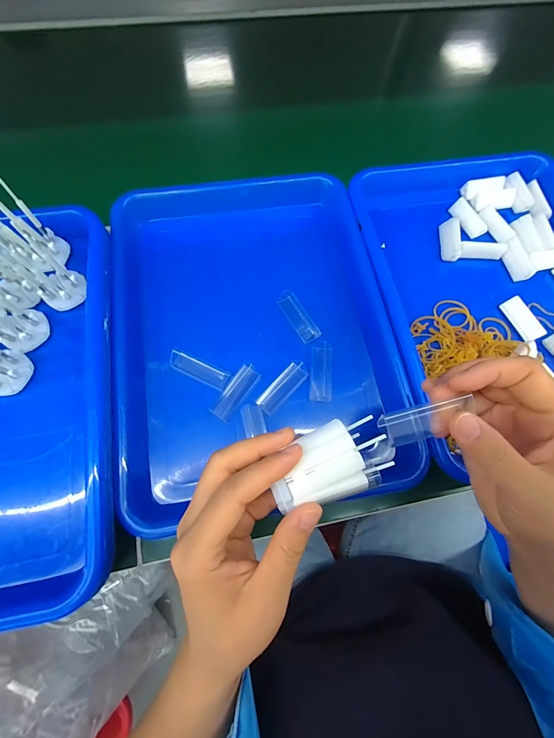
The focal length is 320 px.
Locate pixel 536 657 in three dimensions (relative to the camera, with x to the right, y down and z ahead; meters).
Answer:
(0.165, 0.183, 0.201)

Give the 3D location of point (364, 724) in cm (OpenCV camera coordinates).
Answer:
(5.0, 20.3, 18.1)

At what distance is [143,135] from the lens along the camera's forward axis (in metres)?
1.481

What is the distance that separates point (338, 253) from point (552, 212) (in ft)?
0.790

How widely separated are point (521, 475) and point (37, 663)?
783 millimetres

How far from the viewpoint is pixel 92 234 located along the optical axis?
293 mm

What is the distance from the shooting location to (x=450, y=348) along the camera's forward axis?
29.4cm

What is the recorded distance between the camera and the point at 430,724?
0.174 m

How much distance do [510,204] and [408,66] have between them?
1.019 metres

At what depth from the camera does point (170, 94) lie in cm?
139.9

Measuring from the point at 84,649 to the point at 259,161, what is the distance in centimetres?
177.6

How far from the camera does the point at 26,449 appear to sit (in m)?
0.251

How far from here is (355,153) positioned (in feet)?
4.214

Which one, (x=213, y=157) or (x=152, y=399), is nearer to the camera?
(x=152, y=399)

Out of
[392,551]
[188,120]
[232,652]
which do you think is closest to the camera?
[232,652]

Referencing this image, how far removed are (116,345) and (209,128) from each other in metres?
1.665

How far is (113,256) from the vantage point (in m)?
0.303

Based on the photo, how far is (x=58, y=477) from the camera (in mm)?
245

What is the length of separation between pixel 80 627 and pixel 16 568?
0.502 meters

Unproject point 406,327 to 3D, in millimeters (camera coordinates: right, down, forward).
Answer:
(117, -37, 285)

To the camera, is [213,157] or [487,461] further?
[213,157]

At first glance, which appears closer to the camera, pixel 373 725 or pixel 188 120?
pixel 373 725

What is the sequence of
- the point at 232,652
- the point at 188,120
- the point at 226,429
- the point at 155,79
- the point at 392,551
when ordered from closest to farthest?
the point at 232,652, the point at 226,429, the point at 392,551, the point at 155,79, the point at 188,120
